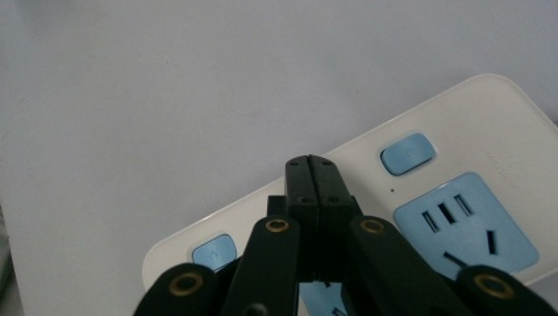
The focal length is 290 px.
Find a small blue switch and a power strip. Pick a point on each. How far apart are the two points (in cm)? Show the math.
Small blue switch: pixel (411, 152), depth ≈ 10.7 cm
Power strip: pixel (477, 134), depth ≈ 10.5 cm
Difference in the image plane ≈ 2.4 cm
Depth difference = 10.7 − 10.5 = 0.2 cm
Total distance = √(difference in the image plane² + depth difference²) = √(2.4² + 0.2²) = 2.4 cm
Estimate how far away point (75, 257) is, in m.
0.156
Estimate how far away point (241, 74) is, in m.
0.166
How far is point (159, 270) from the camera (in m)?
0.115
